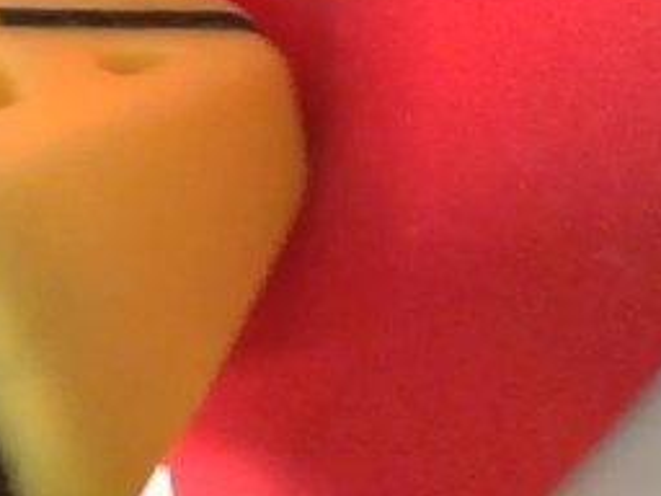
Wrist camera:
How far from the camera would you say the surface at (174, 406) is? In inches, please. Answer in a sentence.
The surface at (174, 406) is at a depth of 3.0 inches.
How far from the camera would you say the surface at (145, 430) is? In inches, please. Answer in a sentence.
The surface at (145, 430) is at a depth of 2.9 inches.
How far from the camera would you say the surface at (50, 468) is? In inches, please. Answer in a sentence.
The surface at (50, 468) is at a depth of 2.6 inches.
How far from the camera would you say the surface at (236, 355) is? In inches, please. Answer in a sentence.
The surface at (236, 355) is at a depth of 3.9 inches.
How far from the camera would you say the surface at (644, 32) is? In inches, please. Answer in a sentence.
The surface at (644, 32) is at a depth of 2.9 inches.
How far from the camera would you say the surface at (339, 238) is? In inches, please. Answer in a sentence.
The surface at (339, 238) is at a depth of 3.5 inches.
